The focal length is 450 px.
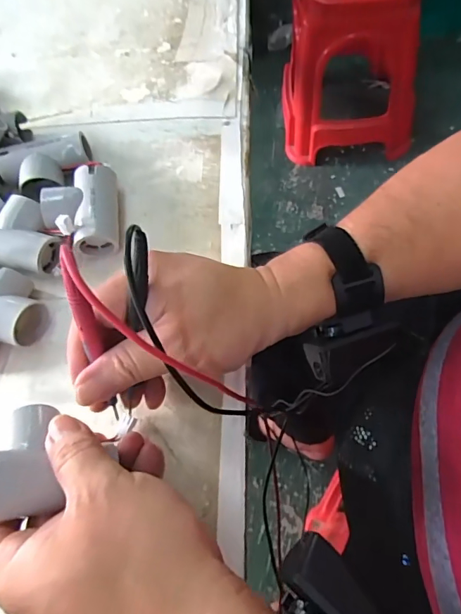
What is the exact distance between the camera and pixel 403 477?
33.0cm

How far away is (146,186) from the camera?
40.7 centimetres

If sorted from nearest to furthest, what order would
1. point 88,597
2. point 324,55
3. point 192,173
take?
1. point 88,597
2. point 192,173
3. point 324,55

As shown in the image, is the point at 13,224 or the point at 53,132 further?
the point at 53,132

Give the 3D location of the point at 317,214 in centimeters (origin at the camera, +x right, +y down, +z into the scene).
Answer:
(25.0, -26.7, 124.8)

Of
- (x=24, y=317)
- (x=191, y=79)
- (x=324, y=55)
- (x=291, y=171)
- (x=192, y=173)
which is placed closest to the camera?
(x=24, y=317)

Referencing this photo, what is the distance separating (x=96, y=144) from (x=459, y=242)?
0.336 meters

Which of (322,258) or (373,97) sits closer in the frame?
(322,258)

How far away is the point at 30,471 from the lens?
25.4 centimetres

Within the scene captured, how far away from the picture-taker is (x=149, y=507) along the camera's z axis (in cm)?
22.3

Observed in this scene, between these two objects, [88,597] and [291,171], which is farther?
[291,171]

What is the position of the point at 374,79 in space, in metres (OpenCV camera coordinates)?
(0.477, -0.755, 1.378)

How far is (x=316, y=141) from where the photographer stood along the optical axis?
4.032 ft

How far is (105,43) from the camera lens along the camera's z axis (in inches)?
19.48

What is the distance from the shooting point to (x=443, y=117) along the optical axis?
1360 mm

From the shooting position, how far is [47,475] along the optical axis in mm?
255

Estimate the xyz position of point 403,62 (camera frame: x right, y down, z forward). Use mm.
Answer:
(424, -599, 1011)

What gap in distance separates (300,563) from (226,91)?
402 mm

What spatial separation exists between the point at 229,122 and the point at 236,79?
6.1cm

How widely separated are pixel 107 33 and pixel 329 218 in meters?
0.837

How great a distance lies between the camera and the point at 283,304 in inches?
10.73

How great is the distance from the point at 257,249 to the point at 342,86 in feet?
2.220

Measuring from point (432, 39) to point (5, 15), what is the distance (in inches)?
54.06
